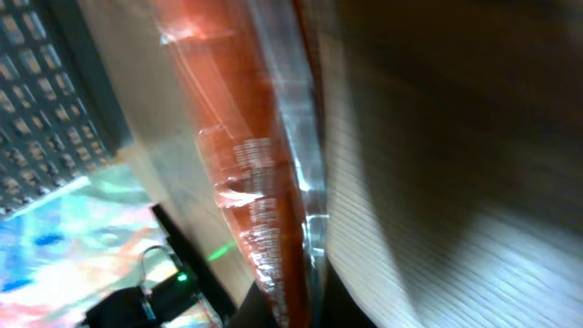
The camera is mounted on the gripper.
Q: The point at (x=450, y=44) and the point at (x=484, y=302): which is further from the camera?
(A) the point at (x=450, y=44) (B) the point at (x=484, y=302)
A: (B) the point at (x=484, y=302)
Q: Distance of the point at (x=450, y=44) relative to the point at (x=524, y=252)?
(A) 5 centimetres (B) 3 centimetres
A: (A) 5 centimetres
Q: Depth ordering question: the point at (x=524, y=252) in front of the point at (x=193, y=151) relative to the camera?
(A) Yes (B) No
A: (A) Yes
